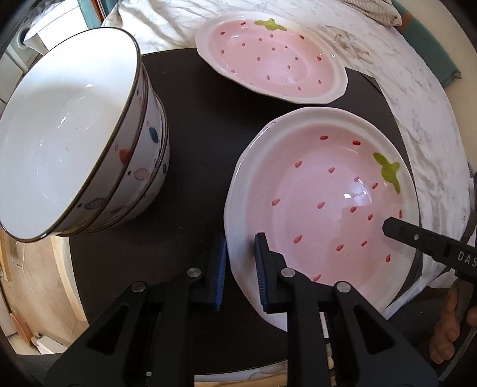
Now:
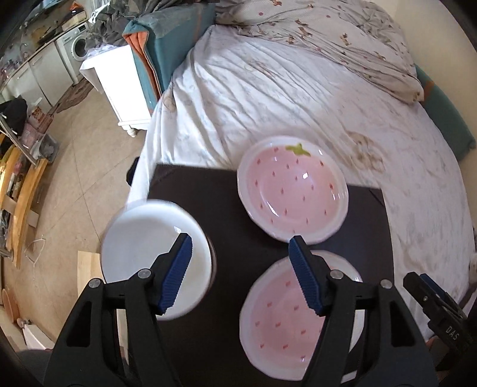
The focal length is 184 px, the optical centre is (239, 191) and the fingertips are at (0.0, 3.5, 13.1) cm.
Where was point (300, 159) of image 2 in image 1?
[274, 33]
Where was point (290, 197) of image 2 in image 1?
[271, 65]
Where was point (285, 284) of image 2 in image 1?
[293, 165]
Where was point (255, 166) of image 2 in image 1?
[219, 37]
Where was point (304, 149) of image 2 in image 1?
[278, 24]
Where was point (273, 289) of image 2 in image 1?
[273, 174]
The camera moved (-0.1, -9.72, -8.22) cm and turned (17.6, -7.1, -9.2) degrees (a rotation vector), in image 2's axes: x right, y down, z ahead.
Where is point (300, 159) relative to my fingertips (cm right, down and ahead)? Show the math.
Match in image 1: (274, 33)
Lens distortion: too large to triangulate
Depth by eye ≈ 33.5 cm
Right of the camera ≈ 11.6 cm
Down from the camera ≈ -6.2 cm
From the fingertips = (right, down, depth) − fingertips = (11.6, -6.2, 33.5) − (0.0, 3.5, 13.1) = (11.6, -9.7, 20.4) cm
If I closed now, would that point be between the fingertips? no
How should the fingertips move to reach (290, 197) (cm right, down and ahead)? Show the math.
Match in image 1: (271, 65)
Lens distortion: too large to triangulate
Depth by eye ≈ 30.4 cm
Right of the camera ≈ 8.7 cm
Down from the camera ≈ 1.0 cm
From the fingertips = (right, down, depth) − fingertips = (8.7, 1.0, 30.4) − (0.0, 3.5, 13.1) = (8.7, -2.5, 17.3) cm
If I closed now, would that point be between the fingertips? no
